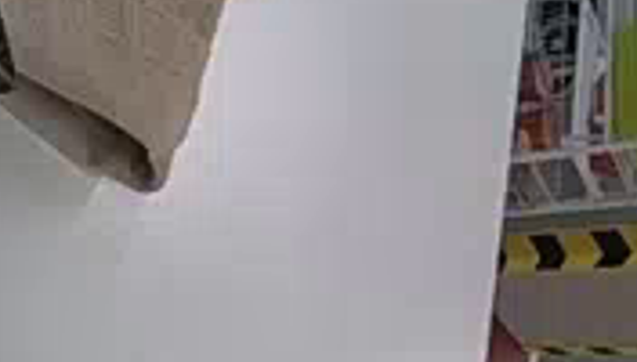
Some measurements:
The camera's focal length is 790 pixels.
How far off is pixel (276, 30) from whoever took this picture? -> Roughly 395 millimeters
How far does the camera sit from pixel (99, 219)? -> Roughly 284 millimeters
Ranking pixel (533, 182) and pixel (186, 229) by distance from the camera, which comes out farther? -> Pixel (533, 182)
